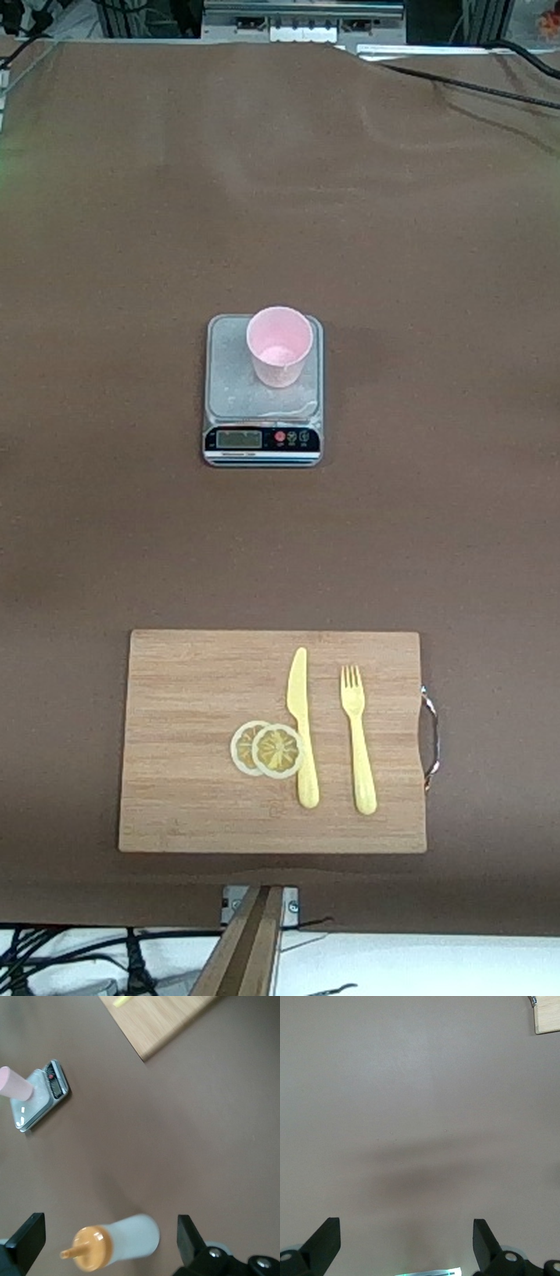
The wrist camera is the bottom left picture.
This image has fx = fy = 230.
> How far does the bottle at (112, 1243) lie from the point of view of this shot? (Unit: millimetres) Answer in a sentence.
The depth is 306 mm.
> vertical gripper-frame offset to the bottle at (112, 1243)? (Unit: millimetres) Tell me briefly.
102 mm down in the tool frame.
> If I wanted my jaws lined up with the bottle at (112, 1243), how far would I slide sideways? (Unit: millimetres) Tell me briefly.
Something like 9 mm to the left.
